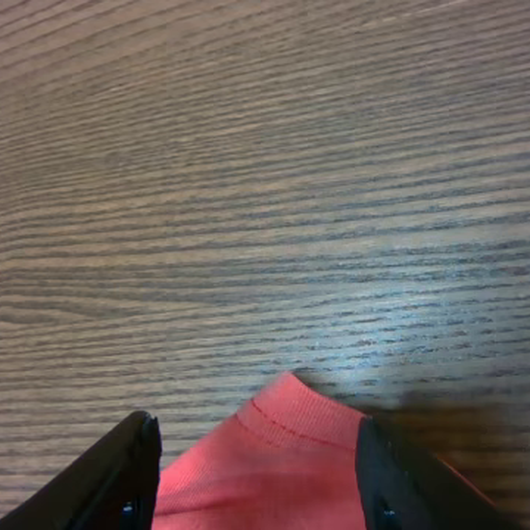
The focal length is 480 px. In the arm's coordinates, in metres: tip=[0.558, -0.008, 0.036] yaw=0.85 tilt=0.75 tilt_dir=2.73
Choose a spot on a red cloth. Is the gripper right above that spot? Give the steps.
Red cloth: at (262, 477)
Going straight down, the gripper lands at: (293, 429)
Gap right in the picture ≈ -0.009 m
Gap up in the picture ≈ -0.013 m
Picture right, in the arm's axes = (cos(yaw), sin(yaw)) = (cos(0.85), sin(0.85)) = (0.660, 0.751)
Picture up, in the arm's axes = (-sin(yaw), cos(yaw)) = (-0.751, 0.660)
Move = gap right × picture right + gap up × picture up = -0.009 × (0.660, 0.751) + (-0.013) × (-0.751, 0.660) = (0.004, -0.015) m
New position = tip + move = (0.558, -0.008) + (0.004, -0.015) = (0.562, -0.023) m
Length of the move = √(0.004² + (-0.015)²) = 0.016 m
Lined up (within 0.02 m)? 0.016 < 0.02, so yes
